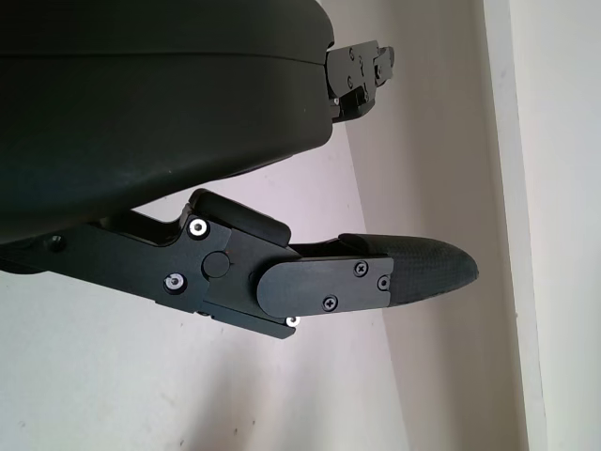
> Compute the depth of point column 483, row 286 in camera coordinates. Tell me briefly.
In camera coordinates, point column 483, row 286 has a depth of 0.535 m.
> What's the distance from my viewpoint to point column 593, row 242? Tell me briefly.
Relative to the camera, point column 593, row 242 sits at a depth of 0.481 m.
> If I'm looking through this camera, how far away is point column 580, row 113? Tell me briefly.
The estimated depth of point column 580, row 113 from the camera is 0.436 m.
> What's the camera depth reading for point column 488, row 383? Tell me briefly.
Relative to the camera, point column 488, row 383 sits at a depth of 0.595 m.
